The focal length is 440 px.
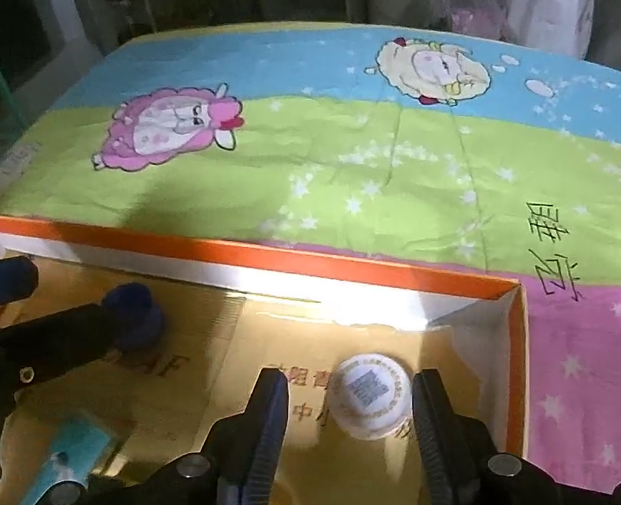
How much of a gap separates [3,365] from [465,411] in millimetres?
151

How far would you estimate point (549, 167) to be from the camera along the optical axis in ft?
0.762

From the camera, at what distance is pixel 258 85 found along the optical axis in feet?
1.038

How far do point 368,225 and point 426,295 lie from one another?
0.062 m

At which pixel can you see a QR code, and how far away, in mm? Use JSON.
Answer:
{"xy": [369, 395], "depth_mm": 146}

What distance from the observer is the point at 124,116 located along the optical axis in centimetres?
32.0

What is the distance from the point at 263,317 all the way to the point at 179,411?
0.053 metres

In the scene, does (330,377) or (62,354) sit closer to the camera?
(62,354)

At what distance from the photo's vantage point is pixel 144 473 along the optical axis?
14.6 cm

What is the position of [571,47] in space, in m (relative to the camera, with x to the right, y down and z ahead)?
(0.729, -0.597, 1.001)

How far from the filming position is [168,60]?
0.378m

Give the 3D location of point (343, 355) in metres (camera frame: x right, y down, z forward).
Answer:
(0.012, 0.040, 0.170)

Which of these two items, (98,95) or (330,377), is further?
(98,95)

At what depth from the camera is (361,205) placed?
0.727ft

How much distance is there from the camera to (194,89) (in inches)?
12.97

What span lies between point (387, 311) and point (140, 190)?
0.170 m

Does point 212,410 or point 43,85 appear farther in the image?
point 43,85

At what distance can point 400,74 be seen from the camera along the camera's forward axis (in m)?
0.304
